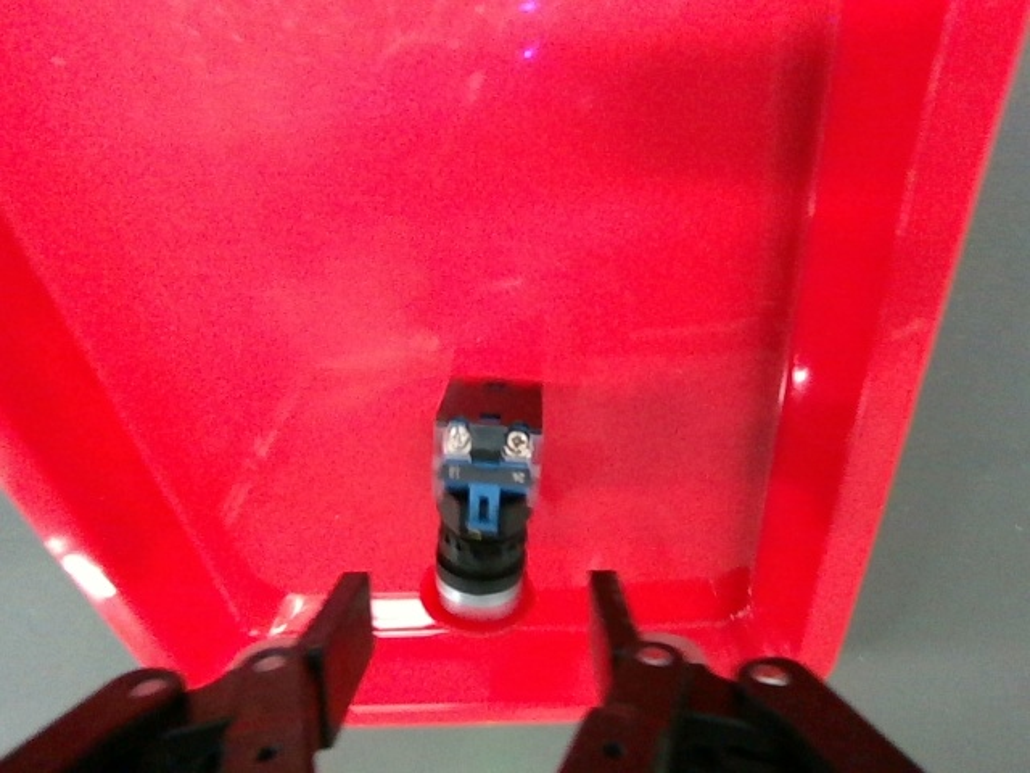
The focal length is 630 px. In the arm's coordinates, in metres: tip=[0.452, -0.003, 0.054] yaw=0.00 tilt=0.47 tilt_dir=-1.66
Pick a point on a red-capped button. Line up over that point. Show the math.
Red-capped button: at (483, 508)
Spot straight below the gripper: (486, 580)
Gap right in the picture: about 0.000 m
Gap up in the picture: about 0.025 m
Picture right, in the arm's axes = (cos(yaw), sin(yaw)) = (cos(0.00), sin(0.00)) = (1.000, 0.000)
Picture up, in the arm's axes = (-sin(yaw), cos(yaw)) = (0.000, 1.000)
Move = gap right * picture right + gap up * picture up = 0.000 * (1.000, 0.000) + 0.025 * (0.000, 1.000) = (0.000, 0.025) m
Goal = tip + move = (0.452, -0.003) + (0.000, 0.025) = (0.452, 0.022) m
Distance to move = sqrt(0.000^2 + 0.025^2) = 0.025 m
Lined up before moving (within 0.02 m)? 0.025 >= 0.02, so no
